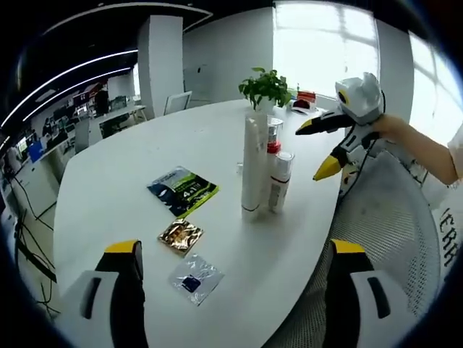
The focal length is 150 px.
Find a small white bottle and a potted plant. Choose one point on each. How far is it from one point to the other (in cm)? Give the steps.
Small white bottle: at (280, 177), depth: about 23.4 cm
Potted plant: at (265, 90), depth: about 91.1 cm
Offset in the image plane: about 57.6 cm
Depth offset = 91.1 - 23.4 = 67.7 cm
Straight-line distance = sqrt(offset in the image plane^2 + depth offset^2) = sqrt(57.6^2 + 67.7^2) = 88.9 cm
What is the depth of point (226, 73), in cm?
253.4
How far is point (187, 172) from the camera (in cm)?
39.5
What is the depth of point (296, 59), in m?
1.804
